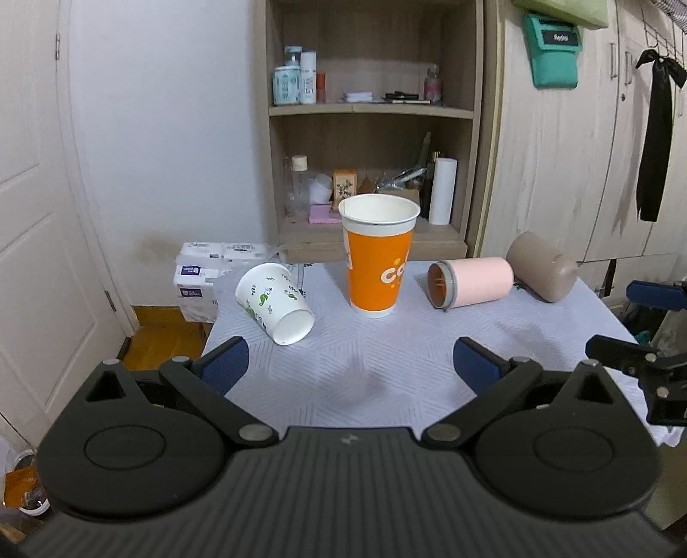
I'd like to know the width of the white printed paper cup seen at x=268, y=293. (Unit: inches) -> The white printed paper cup seen at x=268, y=293: about 2.4 in.
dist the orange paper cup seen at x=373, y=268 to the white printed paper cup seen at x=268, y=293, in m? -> 0.119 m
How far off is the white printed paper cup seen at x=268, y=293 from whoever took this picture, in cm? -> Its depth is about 34.5 cm.
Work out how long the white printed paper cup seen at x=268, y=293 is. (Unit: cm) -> Approximately 10.0 cm.
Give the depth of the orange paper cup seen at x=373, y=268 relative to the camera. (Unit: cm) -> It's about 35.3 cm away.
